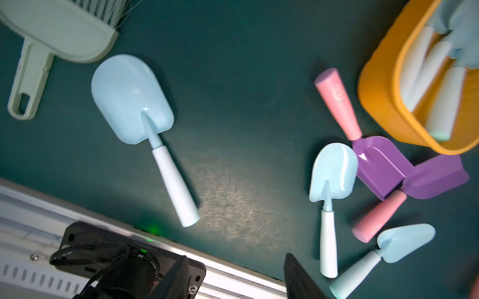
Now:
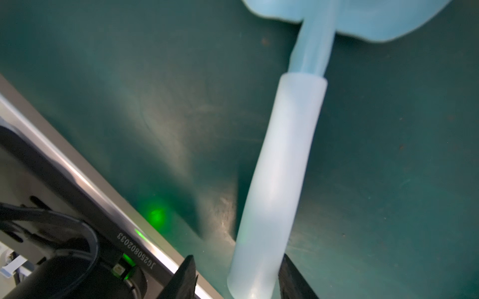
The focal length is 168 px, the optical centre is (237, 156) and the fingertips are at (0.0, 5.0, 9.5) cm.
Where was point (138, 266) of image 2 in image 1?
[149, 252]
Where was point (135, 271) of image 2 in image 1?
[147, 254]
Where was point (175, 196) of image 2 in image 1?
[157, 218]
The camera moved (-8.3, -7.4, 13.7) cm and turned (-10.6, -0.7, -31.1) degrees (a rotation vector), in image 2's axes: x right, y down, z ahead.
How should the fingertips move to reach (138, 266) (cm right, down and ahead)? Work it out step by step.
Same point in image 1: (149, 252)
Lens distortion: small
Corrected for the turn = (149, 252) rotated by (10.6, 0.7, 31.1) degrees = (130, 162)
Shift in y = 162 - 266 = -104 px
Pixels from centre = 162 - 156 = 6 px
Depth = (focal length * move down - pixels from centre * move ahead) / shift = (168 * (-7.4) - 6 * 13.7) / (-104) = (-1243.2 - 82.2) / (-104) = -1325.4 / (-104) = 12.7 cm
Right of the camera ~ -7.5 cm
Down from the camera ~ 7.8 cm
Offset = (right, down, depth) - fingertips = (-7.5, 7.8, 12.7) - (0.0, 5.0, 9.5) = (-7.5, 2.8, 3.2) cm
If I closed now, would that point be between the fingertips? no
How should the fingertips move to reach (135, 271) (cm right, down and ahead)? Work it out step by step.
Same point in image 1: (147, 254)
Lens distortion: small
Corrected for the turn = (147, 254) rotated by (10.6, 0.7, 31.1) degrees = (127, 163)
Shift in y = 163 - 271 = -108 px
Pixels from centre = 163 - 156 = 7 px
Depth = (focal length * move down - pixels from centre * move ahead) / shift = (168 * (-7.4) - 7 * 13.7) / (-108) = (-1243.2 - 95.9) / (-108) = -1339.1 / (-108) = 12.4 cm
Right of the camera ~ -7.5 cm
Down from the camera ~ 8.0 cm
Offset = (right, down, depth) - fingertips = (-7.5, 8.0, 12.4) - (0.0, 5.0, 9.5) = (-7.5, 3.0, 2.9) cm
If I closed now, would that point be between the fingertips? no
